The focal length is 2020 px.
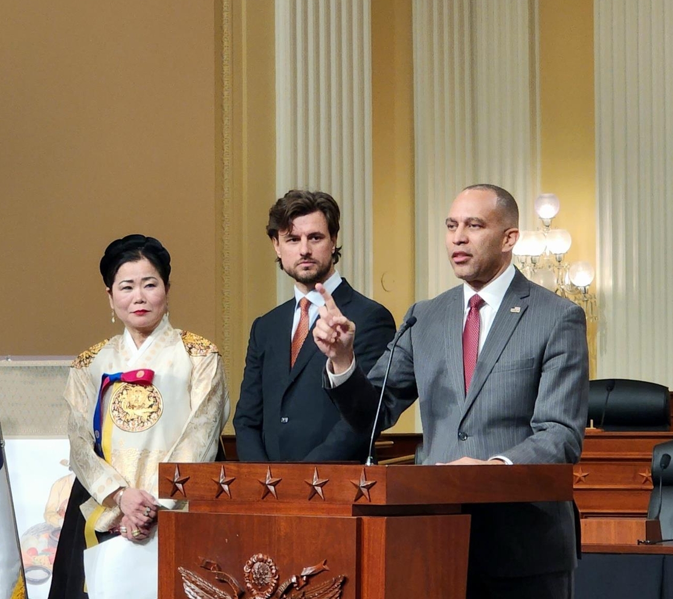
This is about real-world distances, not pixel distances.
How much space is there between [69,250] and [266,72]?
2.10 metres

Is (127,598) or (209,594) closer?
(209,594)

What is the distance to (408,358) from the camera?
4.50 meters

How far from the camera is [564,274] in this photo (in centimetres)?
1527

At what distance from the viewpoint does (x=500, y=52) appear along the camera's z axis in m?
15.7

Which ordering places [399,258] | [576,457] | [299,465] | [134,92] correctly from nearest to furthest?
[299,465] → [576,457] → [134,92] → [399,258]

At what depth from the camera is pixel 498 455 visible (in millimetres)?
3914

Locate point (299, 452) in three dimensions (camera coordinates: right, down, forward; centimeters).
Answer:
(-10, 41, 543)

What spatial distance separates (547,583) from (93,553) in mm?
1565

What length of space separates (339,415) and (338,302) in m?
0.37

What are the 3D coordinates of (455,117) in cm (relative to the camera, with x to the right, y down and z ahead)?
(90, -138, 1525)

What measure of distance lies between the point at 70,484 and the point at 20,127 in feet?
13.1

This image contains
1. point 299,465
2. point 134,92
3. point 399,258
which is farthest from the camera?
point 399,258

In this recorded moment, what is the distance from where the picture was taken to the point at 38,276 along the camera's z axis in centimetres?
1019

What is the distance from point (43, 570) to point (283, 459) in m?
1.48

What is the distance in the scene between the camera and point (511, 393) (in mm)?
4119

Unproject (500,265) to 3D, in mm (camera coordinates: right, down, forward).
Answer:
(353, -72, 4351)

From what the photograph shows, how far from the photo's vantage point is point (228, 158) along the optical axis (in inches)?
447

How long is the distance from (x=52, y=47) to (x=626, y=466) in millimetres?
3604

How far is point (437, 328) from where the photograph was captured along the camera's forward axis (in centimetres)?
437

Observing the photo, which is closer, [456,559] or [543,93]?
[456,559]

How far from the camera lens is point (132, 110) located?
34.5ft
